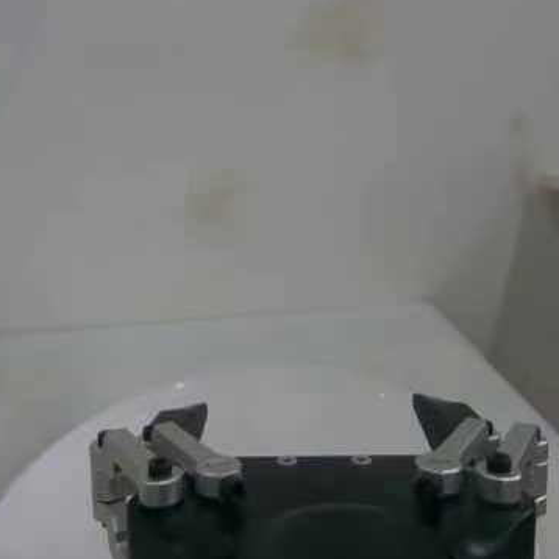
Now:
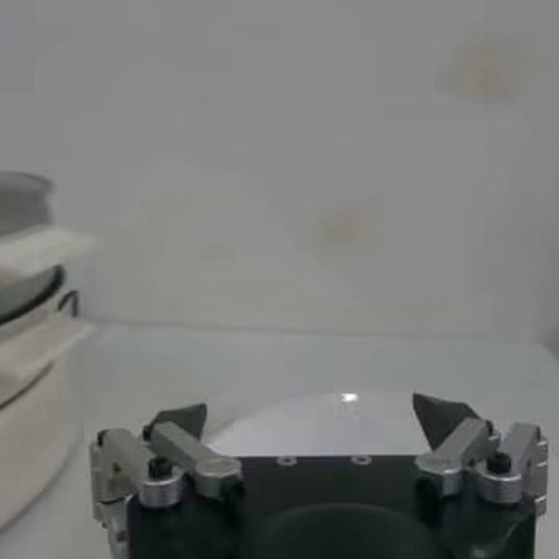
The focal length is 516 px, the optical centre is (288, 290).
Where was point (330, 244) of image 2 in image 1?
[201, 222]
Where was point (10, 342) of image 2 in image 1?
out of view
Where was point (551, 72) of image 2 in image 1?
[398, 27]
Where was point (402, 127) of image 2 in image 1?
[257, 93]
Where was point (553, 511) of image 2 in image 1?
hidden
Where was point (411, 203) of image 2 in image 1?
[278, 172]
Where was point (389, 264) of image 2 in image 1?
[265, 237]
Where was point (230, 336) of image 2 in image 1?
[107, 331]
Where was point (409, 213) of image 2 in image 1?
[278, 182]
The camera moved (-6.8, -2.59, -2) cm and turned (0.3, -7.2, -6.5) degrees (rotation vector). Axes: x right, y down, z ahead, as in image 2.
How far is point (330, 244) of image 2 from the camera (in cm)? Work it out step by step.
Match in image 1: (201, 222)
Lens distortion: small
Without the rotation = (201, 222) rotated by (-0.3, 7.2, 6.5) degrees = (274, 220)
Parallax in x = 274 - 330 = -56 px
Pixels from centre = 274 - 288 = -14 px
Depth = (focal length * move right - pixels from centre * move ahead) / parallax = (516 * (-6.8) - (-14) * (-2)) / (-56) = (-3508.8 - 28) / (-56) = -3536.8 / (-56) = 63.2 cm
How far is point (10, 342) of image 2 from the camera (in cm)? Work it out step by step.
Match in image 1: out of view, so can't triangulate
Depth by eye ≈ 31.3 cm
